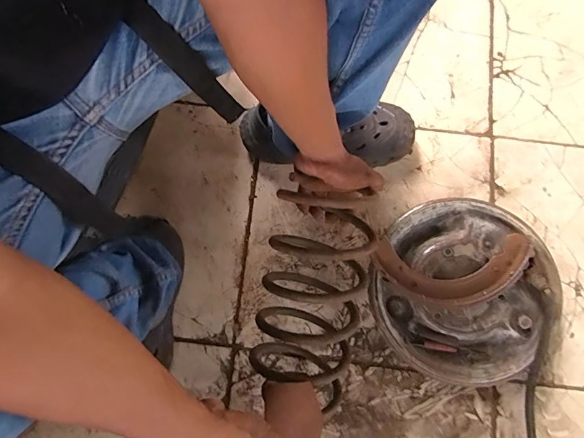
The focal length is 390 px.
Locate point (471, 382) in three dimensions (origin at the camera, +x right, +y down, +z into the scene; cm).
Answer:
(25.5, 23.2, 57.1)

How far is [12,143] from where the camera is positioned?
30.4 centimetres

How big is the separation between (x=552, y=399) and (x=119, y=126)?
70.9cm

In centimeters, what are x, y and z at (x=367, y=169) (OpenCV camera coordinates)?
(9.6, -6.4, 50.8)

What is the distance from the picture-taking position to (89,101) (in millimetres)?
333

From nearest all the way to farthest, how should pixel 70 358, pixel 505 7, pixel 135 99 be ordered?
1. pixel 70 358
2. pixel 135 99
3. pixel 505 7

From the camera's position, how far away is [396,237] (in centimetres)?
62.4

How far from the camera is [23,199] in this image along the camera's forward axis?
12.09 inches

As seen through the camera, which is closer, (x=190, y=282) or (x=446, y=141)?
(x=190, y=282)

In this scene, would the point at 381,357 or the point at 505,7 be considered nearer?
the point at 381,357

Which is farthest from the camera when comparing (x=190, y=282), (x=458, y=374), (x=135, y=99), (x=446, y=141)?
(x=446, y=141)

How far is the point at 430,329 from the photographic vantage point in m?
0.60

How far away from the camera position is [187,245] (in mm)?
646

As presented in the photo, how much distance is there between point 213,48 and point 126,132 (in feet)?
0.42

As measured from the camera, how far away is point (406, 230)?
2.060 feet

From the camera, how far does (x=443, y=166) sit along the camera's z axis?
703 millimetres

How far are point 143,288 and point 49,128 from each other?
10.15 inches

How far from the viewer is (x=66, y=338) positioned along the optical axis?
258 mm

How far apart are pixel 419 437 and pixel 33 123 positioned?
0.64 meters

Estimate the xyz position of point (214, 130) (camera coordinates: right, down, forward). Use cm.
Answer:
(-13.8, -15.7, 69.5)

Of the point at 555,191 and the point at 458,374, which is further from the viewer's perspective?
the point at 555,191

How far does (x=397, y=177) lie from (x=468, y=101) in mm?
204

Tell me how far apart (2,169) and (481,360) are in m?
0.63
